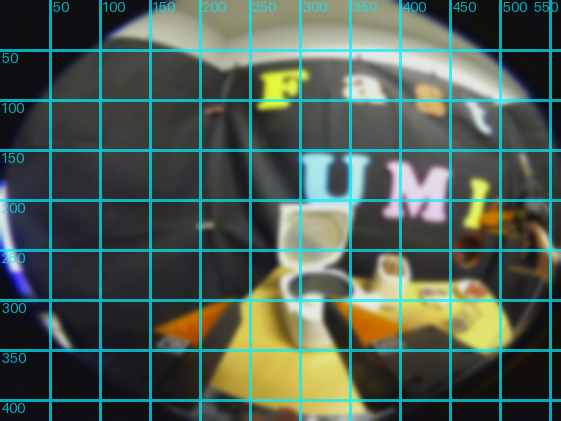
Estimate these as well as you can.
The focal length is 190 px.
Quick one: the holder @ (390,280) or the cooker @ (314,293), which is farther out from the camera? The cooker.
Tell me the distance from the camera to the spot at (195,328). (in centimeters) 8.5cm.
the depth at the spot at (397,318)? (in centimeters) 46.9cm.
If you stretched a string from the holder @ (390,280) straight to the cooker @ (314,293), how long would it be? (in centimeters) 28.2cm.
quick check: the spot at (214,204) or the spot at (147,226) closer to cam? The spot at (147,226).
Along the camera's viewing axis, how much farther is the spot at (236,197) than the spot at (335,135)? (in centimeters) 20.0cm.
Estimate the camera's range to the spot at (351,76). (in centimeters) 75.0cm.
